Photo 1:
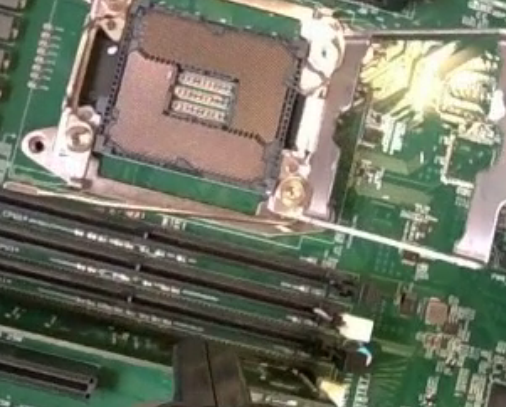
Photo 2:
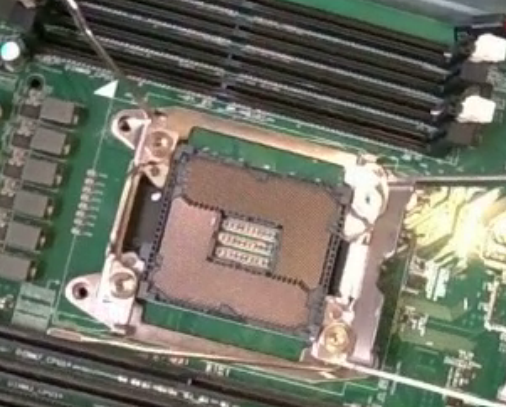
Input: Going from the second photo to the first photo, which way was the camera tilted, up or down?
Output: down
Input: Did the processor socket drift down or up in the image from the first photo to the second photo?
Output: down
